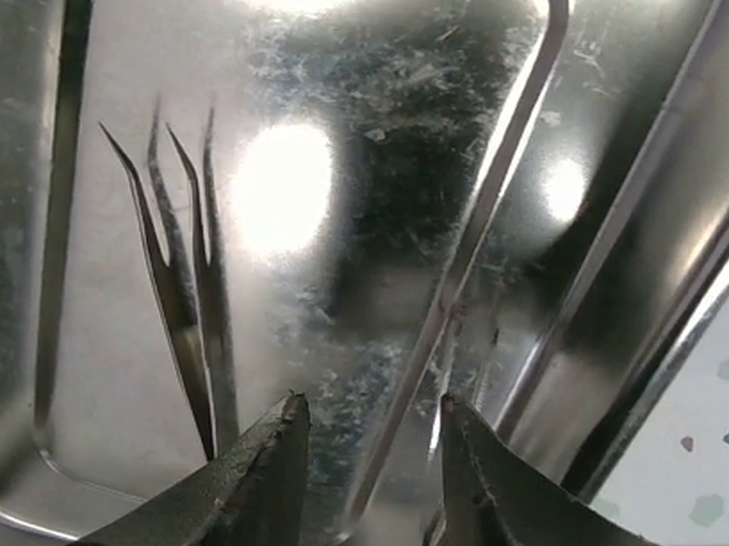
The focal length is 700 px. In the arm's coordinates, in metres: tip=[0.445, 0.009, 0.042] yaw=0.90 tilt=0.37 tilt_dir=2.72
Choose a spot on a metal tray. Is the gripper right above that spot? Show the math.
Metal tray: at (523, 93)
Where the gripper would land: (389, 343)
Error right in the picture ≈ 0.028 m
Error up in the picture ≈ 0.061 m
Picture right, in the arm's axes = (cos(yaw), sin(yaw)) = (cos(0.90), sin(0.90)) = (0.622, 0.783)
Picture up, in the arm's axes = (-sin(yaw), cos(yaw)) = (-0.783, 0.622)
Move = error right * picture right + error up * picture up = 0.028 * (0.622, 0.783) + 0.061 * (-0.783, 0.622) = (-0.030, 0.060) m
Goal = tip + move = (0.445, 0.009) + (-0.030, 0.060) = (0.415, 0.069) m
Distance to move = sqrt((-0.030)^2 + 0.060^2) = 0.067 m
Lined up (within 0.02 m)? 0.067 >= 0.02, so no
